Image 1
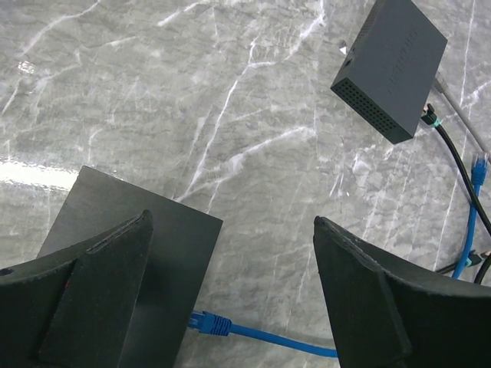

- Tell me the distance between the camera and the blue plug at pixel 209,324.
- Maybe 8.2in.
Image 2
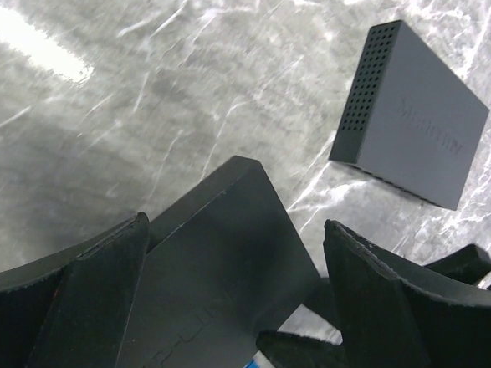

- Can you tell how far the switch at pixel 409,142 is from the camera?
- The camera is 9.4in from the switch at pixel 409,142.
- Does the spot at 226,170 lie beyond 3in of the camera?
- Yes.
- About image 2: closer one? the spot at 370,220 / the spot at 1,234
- The spot at 1,234.
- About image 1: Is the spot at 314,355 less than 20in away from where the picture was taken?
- Yes.
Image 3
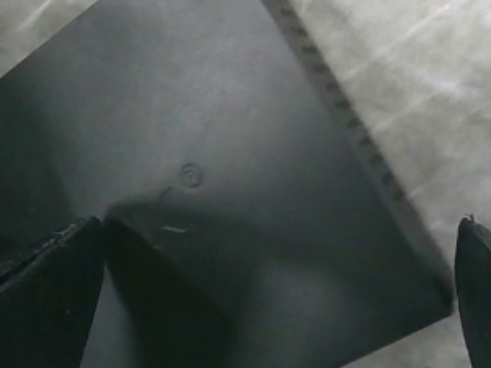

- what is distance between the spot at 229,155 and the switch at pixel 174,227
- 0.9in
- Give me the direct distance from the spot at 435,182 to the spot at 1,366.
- Somewhere around 4.0in.
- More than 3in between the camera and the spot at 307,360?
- Yes.
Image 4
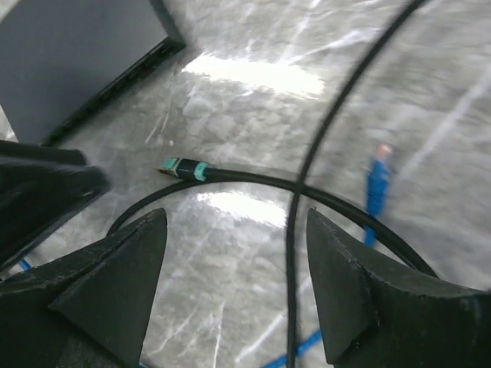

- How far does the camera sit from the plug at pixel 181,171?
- The plug at pixel 181,171 sits about 9.5in away.
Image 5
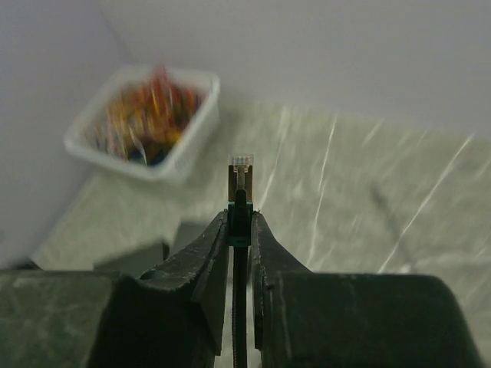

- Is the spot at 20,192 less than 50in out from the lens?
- Yes.
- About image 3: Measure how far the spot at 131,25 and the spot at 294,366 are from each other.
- Around 3.3in, point to point.
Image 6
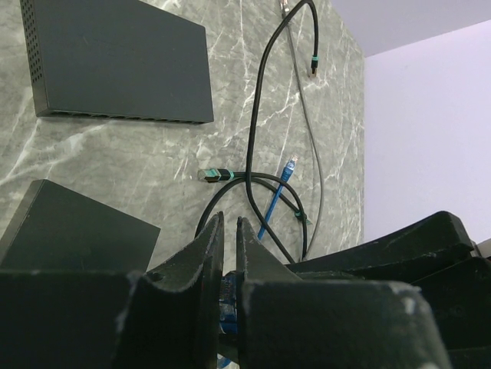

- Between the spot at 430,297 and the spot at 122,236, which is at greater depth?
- The spot at 122,236 is the more distant one.
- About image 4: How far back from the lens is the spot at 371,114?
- Looks like 8.2in.
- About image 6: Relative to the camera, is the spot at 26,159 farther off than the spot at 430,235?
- Yes.
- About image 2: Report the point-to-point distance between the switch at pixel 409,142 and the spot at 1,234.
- 9.9in
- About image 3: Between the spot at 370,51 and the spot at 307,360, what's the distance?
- Best guess: 2.9in.
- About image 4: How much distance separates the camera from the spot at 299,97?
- It's roughly 8.7in from the lens.
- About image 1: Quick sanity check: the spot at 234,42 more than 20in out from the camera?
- No.
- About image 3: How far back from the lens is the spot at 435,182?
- Roughly 6.1in from the viewpoint.
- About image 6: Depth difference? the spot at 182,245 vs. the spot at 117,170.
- Around 2.1in, I think.
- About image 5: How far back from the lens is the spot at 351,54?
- 19.5in.
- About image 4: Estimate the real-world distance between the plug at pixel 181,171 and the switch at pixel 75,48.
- Estimated: 4.7in.
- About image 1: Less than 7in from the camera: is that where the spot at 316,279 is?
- No.
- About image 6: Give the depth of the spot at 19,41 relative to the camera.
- Maybe 8.2in.
